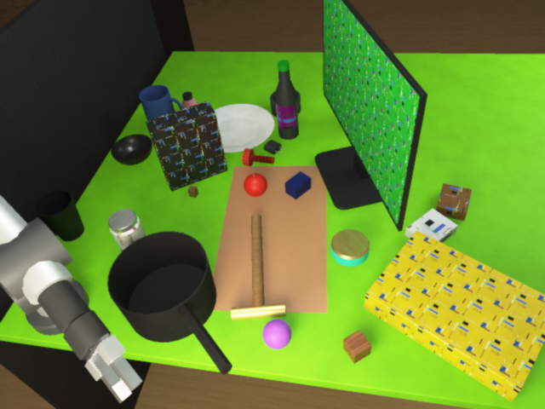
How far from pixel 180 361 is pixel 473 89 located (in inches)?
46.10

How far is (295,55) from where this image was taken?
1.65 meters

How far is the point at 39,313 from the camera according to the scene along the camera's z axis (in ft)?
3.07

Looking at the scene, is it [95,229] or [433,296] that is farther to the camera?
[95,229]

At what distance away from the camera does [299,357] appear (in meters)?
0.87

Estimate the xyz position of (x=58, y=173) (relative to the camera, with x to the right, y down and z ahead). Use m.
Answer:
(-0.569, -0.083, 1.201)

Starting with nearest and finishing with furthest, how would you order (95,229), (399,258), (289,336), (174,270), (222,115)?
(289,336), (399,258), (174,270), (95,229), (222,115)

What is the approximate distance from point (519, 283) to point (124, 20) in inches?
53.38

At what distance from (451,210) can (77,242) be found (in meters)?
0.91

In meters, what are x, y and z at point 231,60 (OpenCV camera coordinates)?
(-0.152, -0.528, 1.661)

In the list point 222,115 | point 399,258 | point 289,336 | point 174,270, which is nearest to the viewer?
point 289,336

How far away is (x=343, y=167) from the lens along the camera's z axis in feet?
3.95

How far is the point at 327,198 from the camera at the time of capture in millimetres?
1147

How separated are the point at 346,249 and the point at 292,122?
45.0 cm

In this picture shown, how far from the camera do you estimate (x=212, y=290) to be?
0.93m

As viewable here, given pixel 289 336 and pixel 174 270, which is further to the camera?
pixel 174 270

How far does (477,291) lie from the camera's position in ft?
2.84

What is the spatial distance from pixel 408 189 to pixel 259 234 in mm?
363

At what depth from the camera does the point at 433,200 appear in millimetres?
1109

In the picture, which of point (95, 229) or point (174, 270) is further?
point (95, 229)

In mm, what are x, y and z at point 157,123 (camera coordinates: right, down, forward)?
(-280, -195, 1096)

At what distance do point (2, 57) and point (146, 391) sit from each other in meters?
1.32

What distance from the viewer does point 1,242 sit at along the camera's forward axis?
2.369 feet
